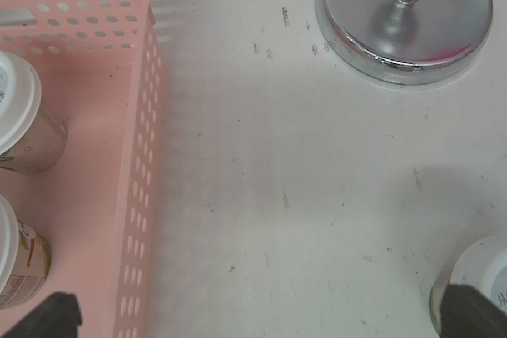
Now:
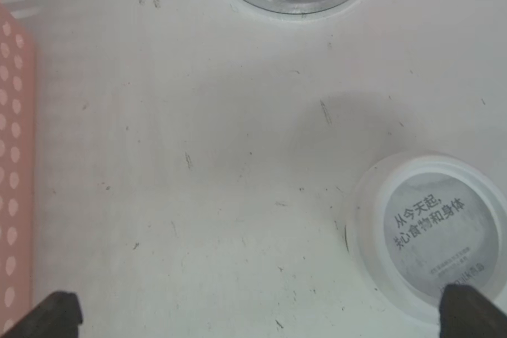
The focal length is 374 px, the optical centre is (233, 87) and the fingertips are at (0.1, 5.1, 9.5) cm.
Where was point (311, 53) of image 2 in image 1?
[407, 122]
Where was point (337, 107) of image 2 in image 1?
[429, 177]
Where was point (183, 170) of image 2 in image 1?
[280, 208]
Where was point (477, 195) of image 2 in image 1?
out of view
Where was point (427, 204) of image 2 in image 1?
out of view
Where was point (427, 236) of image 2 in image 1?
out of view
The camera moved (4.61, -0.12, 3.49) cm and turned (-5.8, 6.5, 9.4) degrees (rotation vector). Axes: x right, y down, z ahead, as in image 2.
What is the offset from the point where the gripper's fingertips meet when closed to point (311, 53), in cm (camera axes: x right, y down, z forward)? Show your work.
Same point in image 1: (407, 122)
Lens distortion: small
With the camera's turn undone = (407, 122) rotated by (5.8, -6.5, -9.4) degrees = (358, 59)
Disparity in x = 358 - 311 = 47 px
Pixels from centre = 358 - 233 = 125 px
Depth = (focal length * move right - pixels from centre * move ahead) / disparity = (374 * 4.61 - 125 * 3.49) / 47 = (1724.14 - 436.25) / 47 = 1287.89 / 47 = 27.4 cm
Right of the camera ≈ 5.7 cm
Down from the camera ≈ -2.3 cm
Offset = (right, down, depth) - fingertips = (5.7, -2.3, 27.4) - (0.1, 5.1, 9.5) = (5.6, -7.4, 17.9) cm
Would closing now pinch that exact spot? no
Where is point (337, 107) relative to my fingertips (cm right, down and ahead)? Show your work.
Same point in image 1: (429, 177)
Lens distortion: small
With the camera's turn undone = (429, 177) rotated by (5.8, -6.5, -9.4) degrees = (384, 107)
Disparity in x = 384 - 337 = 47 px
Pixels from centre = 384 - 233 = 151 px
Depth = (focal length * move right - pixels from centre * move ahead) / disparity = (374 * 4.61 - 151 * 3.49) / 47 = (1724.14 - 526.99) / 47 = 1197.15 / 47 = 25.5 cm
Right of the camera ≈ 7.1 cm
Down from the camera ≈ 1.2 cm
Offset = (right, down, depth) - fingertips = (7.1, 1.2, 25.5) - (0.1, 5.1, 9.5) = (7.0, -3.9, 16.0) cm
Would closing now pinch that exact spot? no
